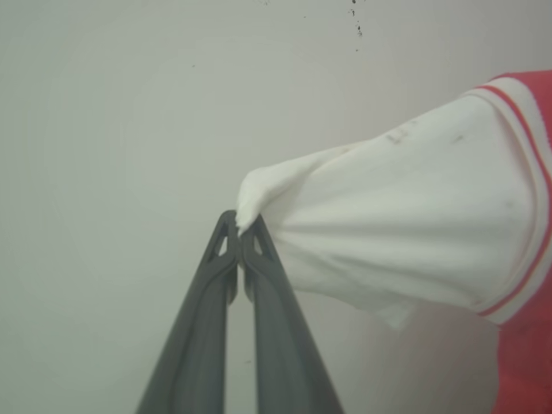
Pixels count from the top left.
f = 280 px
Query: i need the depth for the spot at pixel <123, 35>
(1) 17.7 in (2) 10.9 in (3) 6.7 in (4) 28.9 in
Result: 2
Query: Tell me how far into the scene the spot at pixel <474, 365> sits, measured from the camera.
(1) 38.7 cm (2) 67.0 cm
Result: 1
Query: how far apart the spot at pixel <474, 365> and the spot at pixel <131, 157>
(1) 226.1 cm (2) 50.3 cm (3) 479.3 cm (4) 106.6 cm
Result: 2
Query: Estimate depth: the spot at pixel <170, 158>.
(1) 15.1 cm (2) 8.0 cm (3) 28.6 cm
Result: 3
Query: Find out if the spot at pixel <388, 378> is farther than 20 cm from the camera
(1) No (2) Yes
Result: 2
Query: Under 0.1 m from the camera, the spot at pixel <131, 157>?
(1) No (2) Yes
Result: 1
